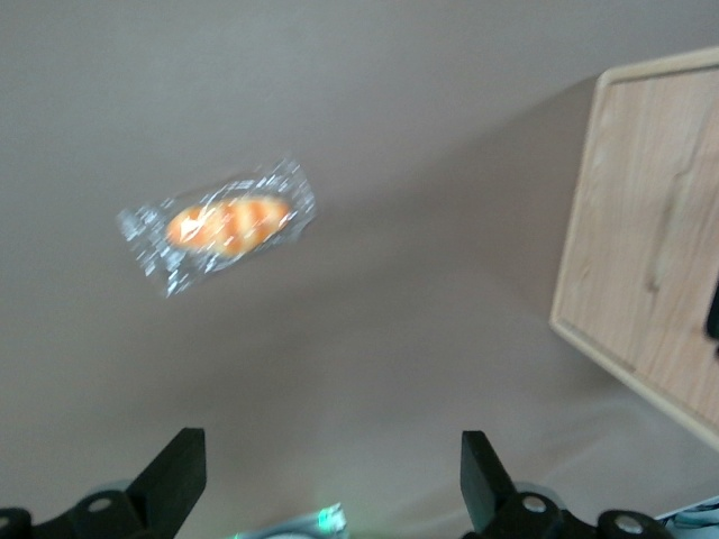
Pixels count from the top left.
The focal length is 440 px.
Question: how much up/down does the arm need to go, in the tool frame, to face the box at pixel 653,247 straight on
Answer: 1.3 inches up

Question: Along the approach direction, how far is the box at pixel 653,247 past the fingertips?
Answer: 11.7 inches

Question: remaining gripper advance to the croissant at pixel 219,226?
Answer: 12.6 inches

Question: gripper to the croissant at pixel 219,226: go left or go right?
Answer: left

Question: How far to the side of the end effector does the box at pixel 653,247 lie?
Answer: 12.5 inches right

